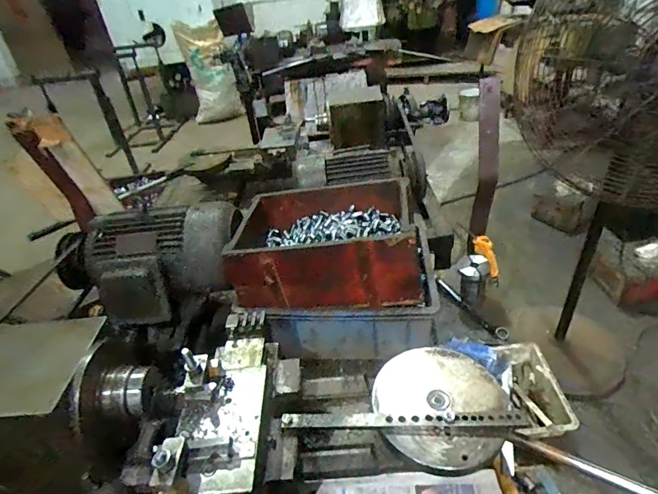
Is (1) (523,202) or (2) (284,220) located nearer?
(2) (284,220)

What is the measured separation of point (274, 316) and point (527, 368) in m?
0.482

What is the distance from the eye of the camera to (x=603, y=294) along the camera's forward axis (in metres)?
1.761

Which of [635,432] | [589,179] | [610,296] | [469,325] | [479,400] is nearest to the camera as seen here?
[479,400]

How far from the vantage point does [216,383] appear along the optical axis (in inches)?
23.00

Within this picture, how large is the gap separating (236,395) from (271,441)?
79 mm

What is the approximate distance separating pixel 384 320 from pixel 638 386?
4.414 feet

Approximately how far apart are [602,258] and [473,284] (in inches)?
48.21

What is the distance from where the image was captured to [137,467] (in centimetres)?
59.9

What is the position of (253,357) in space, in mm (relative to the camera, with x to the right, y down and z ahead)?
(-127, 185, 688)

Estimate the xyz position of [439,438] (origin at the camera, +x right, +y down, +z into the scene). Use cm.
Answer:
(15.0, 25.8, 55.4)

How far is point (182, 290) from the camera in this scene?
840 millimetres

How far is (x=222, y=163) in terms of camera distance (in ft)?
5.197

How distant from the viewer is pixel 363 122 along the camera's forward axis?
1368 mm

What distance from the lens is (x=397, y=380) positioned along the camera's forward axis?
0.636m

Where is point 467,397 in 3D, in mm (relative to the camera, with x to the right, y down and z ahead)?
(205, 223, 608)

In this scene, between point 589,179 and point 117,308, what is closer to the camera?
point 117,308

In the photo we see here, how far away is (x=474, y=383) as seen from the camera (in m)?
0.620

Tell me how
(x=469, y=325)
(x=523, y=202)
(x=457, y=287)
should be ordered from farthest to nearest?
(x=523, y=202), (x=457, y=287), (x=469, y=325)

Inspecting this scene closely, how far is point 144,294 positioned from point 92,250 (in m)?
0.135

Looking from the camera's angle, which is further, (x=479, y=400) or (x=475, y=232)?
(x=475, y=232)

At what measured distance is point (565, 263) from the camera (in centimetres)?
230.8

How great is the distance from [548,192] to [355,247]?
206.1 cm
